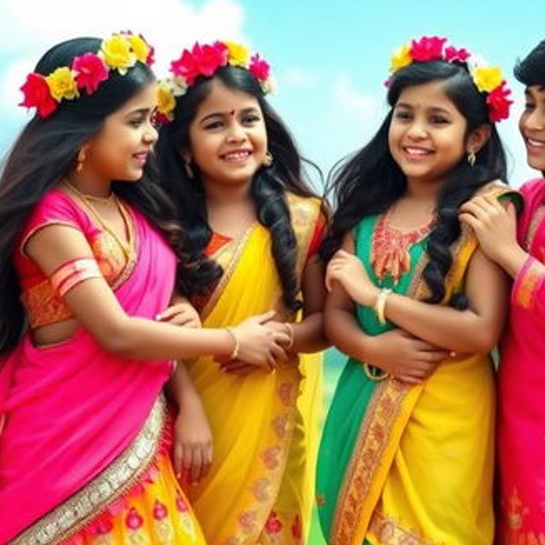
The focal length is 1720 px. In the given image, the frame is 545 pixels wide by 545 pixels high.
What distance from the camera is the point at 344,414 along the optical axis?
408 centimetres

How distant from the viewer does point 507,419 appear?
395 cm

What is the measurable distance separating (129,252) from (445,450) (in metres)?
0.85

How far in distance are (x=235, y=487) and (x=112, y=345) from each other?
1.60 feet

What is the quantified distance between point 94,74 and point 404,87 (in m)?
0.72

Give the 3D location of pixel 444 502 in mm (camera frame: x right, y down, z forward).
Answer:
(392, 524, 3901)

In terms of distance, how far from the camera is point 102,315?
3734mm

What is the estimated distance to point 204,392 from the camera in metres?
4.02

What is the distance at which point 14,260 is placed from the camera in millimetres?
3888

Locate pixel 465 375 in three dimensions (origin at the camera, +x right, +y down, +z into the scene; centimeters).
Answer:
(45, 24, 397)

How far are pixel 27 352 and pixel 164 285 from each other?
1.14 feet

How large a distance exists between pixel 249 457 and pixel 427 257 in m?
0.62

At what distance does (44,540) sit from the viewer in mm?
3786

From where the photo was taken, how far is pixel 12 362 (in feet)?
12.9

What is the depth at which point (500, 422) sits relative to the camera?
3978 millimetres

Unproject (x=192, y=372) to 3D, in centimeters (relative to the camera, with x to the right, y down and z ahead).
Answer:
(-19, 24, 405)

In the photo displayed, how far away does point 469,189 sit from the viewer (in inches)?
157

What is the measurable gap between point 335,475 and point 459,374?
0.39 metres
